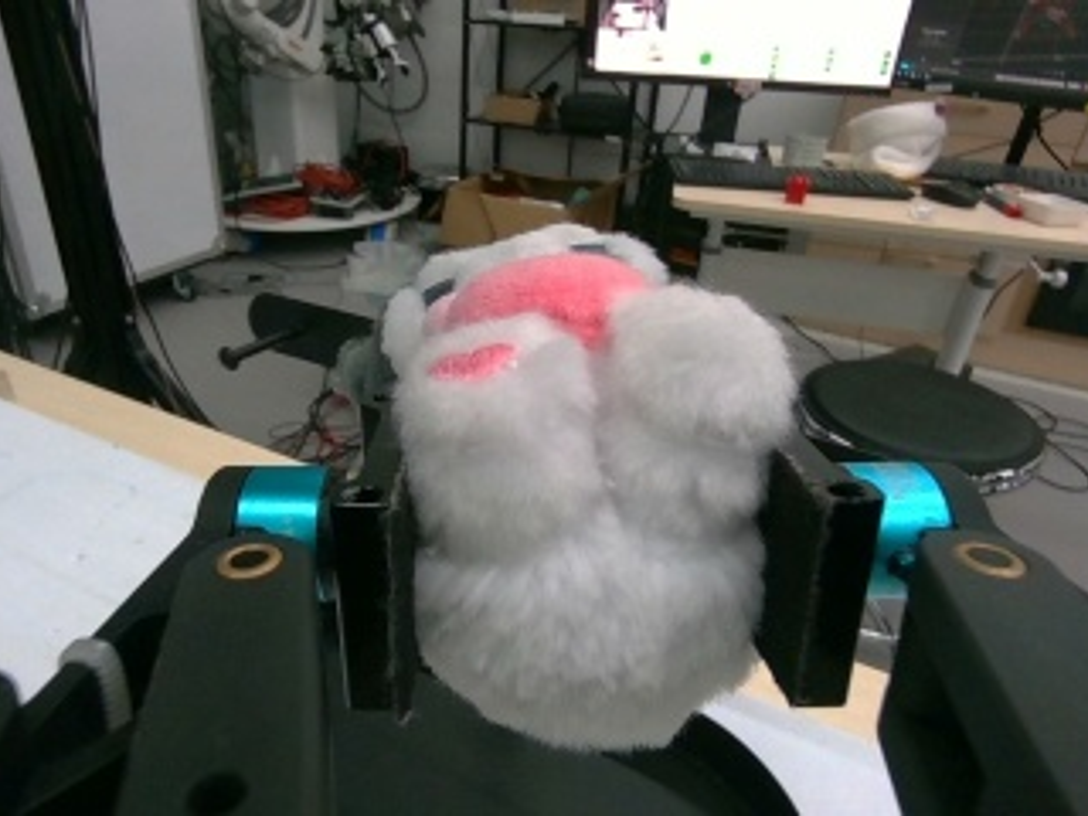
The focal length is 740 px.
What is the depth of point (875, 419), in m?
1.01
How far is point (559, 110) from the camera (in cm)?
282.8
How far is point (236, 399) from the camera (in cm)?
189.8
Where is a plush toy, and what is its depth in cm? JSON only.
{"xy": [596, 392], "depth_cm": 8.7}
